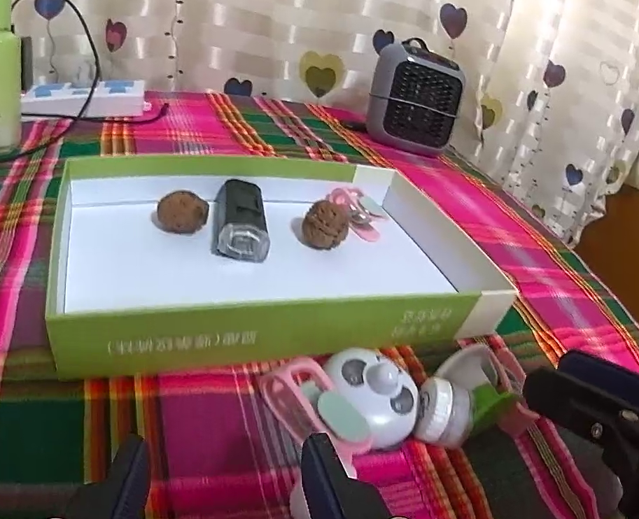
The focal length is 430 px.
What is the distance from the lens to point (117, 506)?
2.75 inches

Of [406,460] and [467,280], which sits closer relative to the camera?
[406,460]

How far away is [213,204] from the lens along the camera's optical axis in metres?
0.284

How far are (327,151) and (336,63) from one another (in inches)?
10.98

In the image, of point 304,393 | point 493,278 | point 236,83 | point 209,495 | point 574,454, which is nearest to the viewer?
point 209,495

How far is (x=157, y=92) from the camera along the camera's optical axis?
0.517m

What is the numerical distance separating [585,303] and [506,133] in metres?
0.539

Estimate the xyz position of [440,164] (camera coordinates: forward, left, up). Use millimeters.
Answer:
(541, -160, 127)

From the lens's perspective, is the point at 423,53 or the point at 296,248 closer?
the point at 296,248

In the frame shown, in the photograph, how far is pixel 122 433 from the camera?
0.447 feet

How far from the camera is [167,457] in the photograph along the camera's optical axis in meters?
0.134

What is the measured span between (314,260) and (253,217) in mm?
46

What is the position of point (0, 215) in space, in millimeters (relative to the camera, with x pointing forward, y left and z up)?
(221, 200, 37)

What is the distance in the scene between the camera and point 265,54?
0.583 metres

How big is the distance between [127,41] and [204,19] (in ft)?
0.351

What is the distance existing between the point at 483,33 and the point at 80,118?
2.056ft

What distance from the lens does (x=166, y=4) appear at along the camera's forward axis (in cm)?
48.2

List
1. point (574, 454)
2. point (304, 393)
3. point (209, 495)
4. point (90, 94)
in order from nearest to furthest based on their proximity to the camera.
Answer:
point (209, 495) < point (304, 393) < point (574, 454) < point (90, 94)

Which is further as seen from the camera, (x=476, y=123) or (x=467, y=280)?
(x=476, y=123)

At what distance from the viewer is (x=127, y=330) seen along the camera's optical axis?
141 millimetres

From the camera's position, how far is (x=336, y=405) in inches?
5.95

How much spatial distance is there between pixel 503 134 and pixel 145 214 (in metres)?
0.751

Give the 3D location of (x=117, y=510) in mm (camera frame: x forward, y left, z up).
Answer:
(69, 39, -50)
